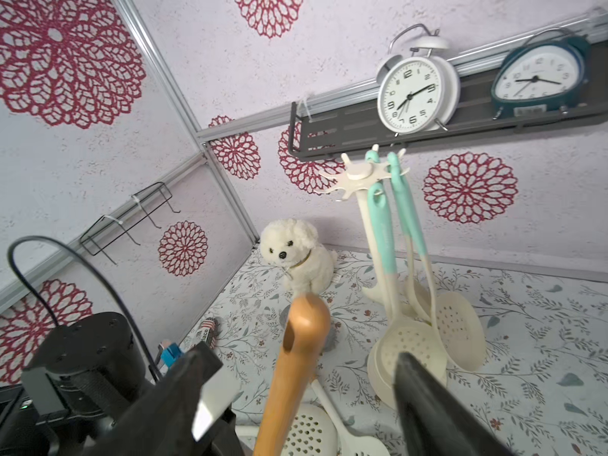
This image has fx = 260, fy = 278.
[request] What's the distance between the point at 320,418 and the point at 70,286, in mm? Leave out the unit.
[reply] 641
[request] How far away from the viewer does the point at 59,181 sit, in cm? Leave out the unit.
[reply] 57.7
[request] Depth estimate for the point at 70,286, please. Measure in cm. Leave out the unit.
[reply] 60.4
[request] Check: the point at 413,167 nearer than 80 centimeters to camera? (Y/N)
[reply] Y.
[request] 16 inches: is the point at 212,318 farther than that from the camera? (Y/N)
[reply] Y.
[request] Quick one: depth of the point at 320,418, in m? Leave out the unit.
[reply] 0.477
